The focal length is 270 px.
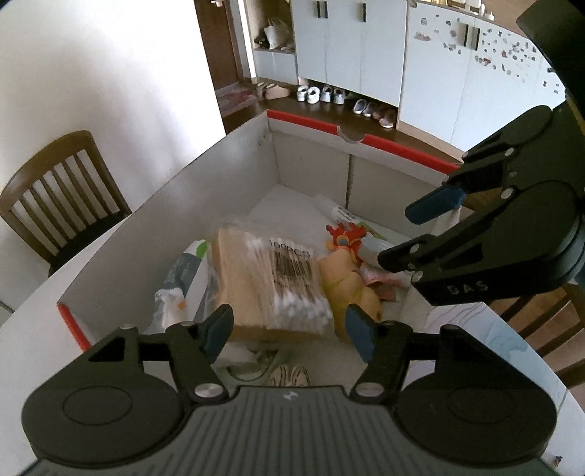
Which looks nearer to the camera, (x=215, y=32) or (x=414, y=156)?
(x=414, y=156)

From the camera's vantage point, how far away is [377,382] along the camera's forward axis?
6.2 cm

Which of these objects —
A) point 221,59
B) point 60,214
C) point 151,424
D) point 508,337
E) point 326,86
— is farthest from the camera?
point 221,59

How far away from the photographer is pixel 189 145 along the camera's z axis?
1.04 meters

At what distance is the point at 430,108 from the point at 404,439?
6.114 feet

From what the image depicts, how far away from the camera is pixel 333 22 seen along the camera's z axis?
1.46m

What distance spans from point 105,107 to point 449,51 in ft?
5.56

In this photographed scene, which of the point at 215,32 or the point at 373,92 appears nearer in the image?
the point at 373,92

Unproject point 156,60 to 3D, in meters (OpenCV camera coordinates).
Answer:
(-0.462, -0.635, 0.715)

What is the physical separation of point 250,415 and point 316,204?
0.939ft

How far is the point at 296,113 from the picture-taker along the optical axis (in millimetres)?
2012

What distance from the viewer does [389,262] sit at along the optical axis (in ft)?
0.58

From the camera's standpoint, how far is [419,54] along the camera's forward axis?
3.991 ft

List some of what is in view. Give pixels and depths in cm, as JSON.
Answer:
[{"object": "grey-green pouch", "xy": [183, 267], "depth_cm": 21.7}, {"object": "yellow soft toy", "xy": [347, 289], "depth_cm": 20.6}, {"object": "white-capped bottle", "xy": [373, 245], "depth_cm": 23.5}, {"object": "white cardboard box", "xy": [219, 176], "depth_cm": 25.9}]

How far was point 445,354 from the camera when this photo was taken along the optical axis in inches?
2.81

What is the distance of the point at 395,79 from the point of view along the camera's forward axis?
4.811 feet

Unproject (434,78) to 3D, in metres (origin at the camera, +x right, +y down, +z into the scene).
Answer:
(0.878, -0.991, 1.253)

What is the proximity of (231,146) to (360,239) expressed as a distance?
154mm
